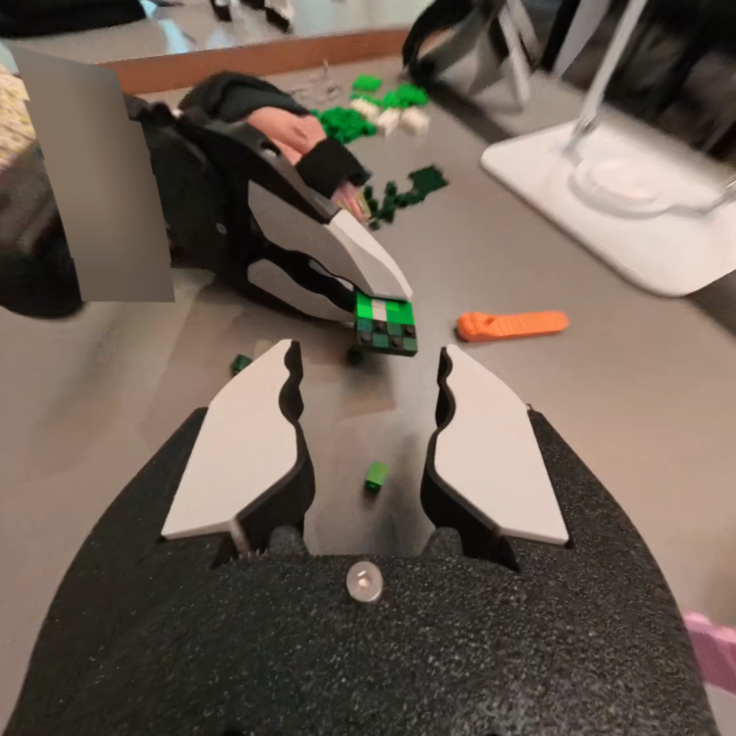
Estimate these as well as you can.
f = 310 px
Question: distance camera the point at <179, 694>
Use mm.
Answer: 39

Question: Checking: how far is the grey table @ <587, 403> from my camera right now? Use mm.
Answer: 181

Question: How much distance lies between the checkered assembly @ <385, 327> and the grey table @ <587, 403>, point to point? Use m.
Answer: 0.129

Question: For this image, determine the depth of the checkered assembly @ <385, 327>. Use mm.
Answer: 156

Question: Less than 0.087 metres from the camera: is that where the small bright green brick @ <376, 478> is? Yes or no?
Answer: No

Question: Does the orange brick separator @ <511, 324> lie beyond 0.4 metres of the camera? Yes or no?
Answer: No

